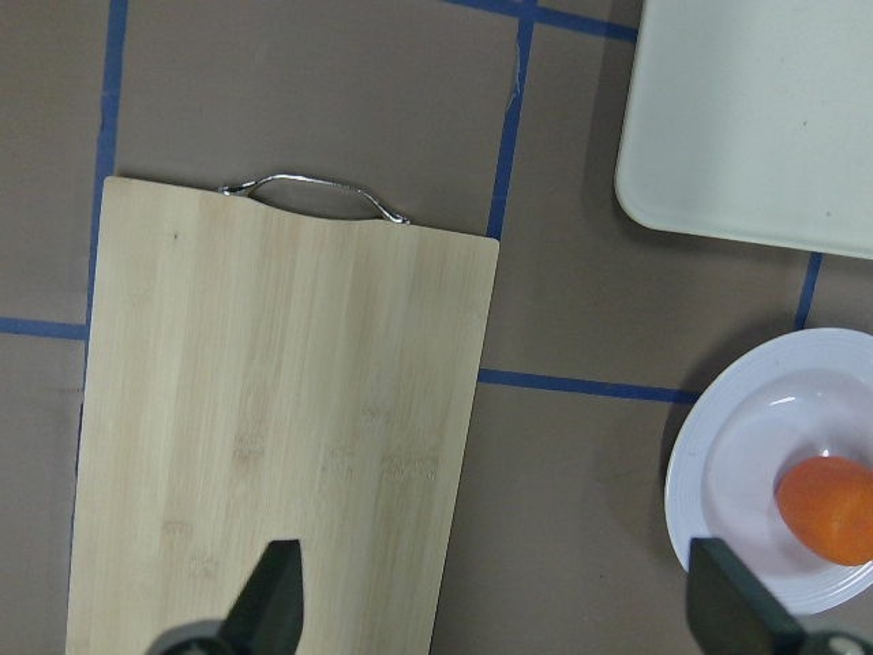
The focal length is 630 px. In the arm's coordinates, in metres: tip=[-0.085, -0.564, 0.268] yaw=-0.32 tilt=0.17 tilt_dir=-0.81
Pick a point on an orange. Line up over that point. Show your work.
Orange: at (825, 494)
Going straight down, the gripper lands at: (401, 348)
Offset right in the picture: about 0.292 m
Offset up in the picture: about -0.112 m
Picture right, in the arm's axes = (cos(yaw), sin(yaw)) = (cos(-0.32), sin(-0.32)) = (0.949, -0.315)
Picture up, in the arm's axes = (-sin(yaw), cos(yaw)) = (0.315, 0.949)
Move = offset right * picture right + offset up * picture up = 0.292 * (0.949, -0.315) + (-0.112) * (0.315, 0.949) = (0.242, -0.198) m
New position = tip + move = (-0.085, -0.564) + (0.242, -0.198) = (0.157, -0.762) m
Distance to move = sqrt(0.242^2 + (-0.198)^2) = 0.313 m
Lined up before moving (within 0.02 m)? 0.313 >= 0.02, so no
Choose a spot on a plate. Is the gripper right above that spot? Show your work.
Plate: at (793, 401)
Going straight down, the gripper lands at: (401, 348)
Offset right in the picture: about 0.289 m
Offset up in the picture: about -0.055 m
Picture right, in the arm's axes = (cos(yaw), sin(yaw)) = (cos(-0.32), sin(-0.32)) = (0.949, -0.315)
Picture up, in the arm's axes = (-sin(yaw), cos(yaw)) = (0.315, 0.949)
Move = offset right * picture right + offset up * picture up = 0.289 * (0.949, -0.315) + (-0.055) * (0.315, 0.949) = (0.257, -0.143) m
New position = tip + move = (-0.085, -0.564) + (0.257, -0.143) = (0.172, -0.707) m
Distance to move = sqrt(0.257^2 + (-0.143)^2) = 0.294 m
Lined up (within 0.02 m)? 0.294 >= 0.02, so no
